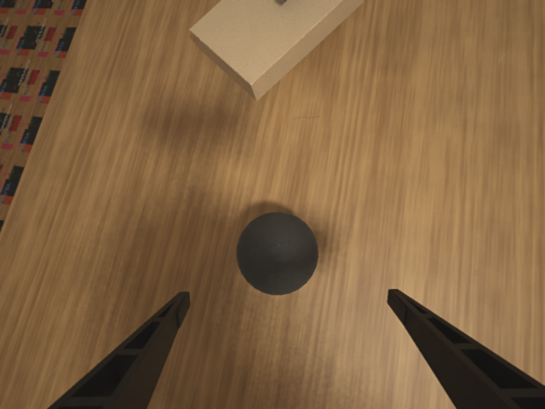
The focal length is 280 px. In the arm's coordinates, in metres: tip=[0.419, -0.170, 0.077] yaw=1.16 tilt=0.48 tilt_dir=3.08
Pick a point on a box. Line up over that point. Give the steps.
Box: at (266, 37)
Where the gripper would land: (300, 285)
Error right in the picture ≈ -0.028 m
Error up in the picture ≈ 0.239 m
Picture right, in the arm's axes = (cos(yaw), sin(yaw)) = (cos(1.16), sin(1.16)) = (0.399, 0.917)
Picture up, in the arm's axes = (-sin(yaw), cos(yaw)) = (-0.917, 0.399)
Move = error right · picture right + error up · picture up = -0.028 · (0.399, 0.917) + 0.239 · (-0.917, 0.399) = (-0.230, 0.070) m
New position = tip + move = (0.419, -0.170) + (-0.230, 0.070) = (0.189, -0.100) m
Length of the move = √((-0.230)² + 0.070²) = 0.240 m
Lined up before moving (within 0.02 m)? 0.240 ≥ 0.02, so no
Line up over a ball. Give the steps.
Ball: at (277, 253)
Where the gripper would land: (300, 285)
Error right in the picture ≈ -0.014 m
Error up in the picture ≈ 0.023 m
Picture right, in the arm's axes = (cos(yaw), sin(yaw)) = (cos(1.16), sin(1.16)) = (0.399, 0.917)
Picture up, in the arm's axes = (-sin(yaw), cos(yaw)) = (-0.917, 0.399)
Move = error right · picture right + error up · picture up = -0.014 · (0.399, 0.917) + 0.023 · (-0.917, 0.399) = (-0.027, -0.004) m
New position = tip + move = (0.419, -0.170) + (-0.027, -0.004) = (0.392, -0.174) m
Length of the move = √((-0.027)² + (-0.004)²) = 0.027 m
Lined up before moving (within 0.02 m)? 0.027 ≥ 0.02, so no
